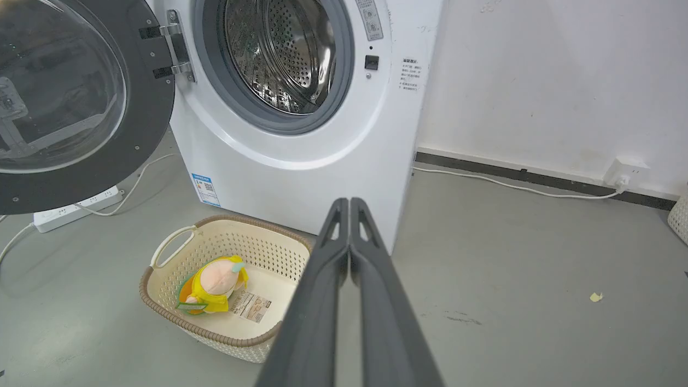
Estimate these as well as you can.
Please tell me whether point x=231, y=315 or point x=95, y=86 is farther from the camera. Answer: Point x=231, y=315
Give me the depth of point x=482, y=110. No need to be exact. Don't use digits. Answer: Thirty-seven inches
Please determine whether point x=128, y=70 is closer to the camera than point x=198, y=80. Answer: Yes
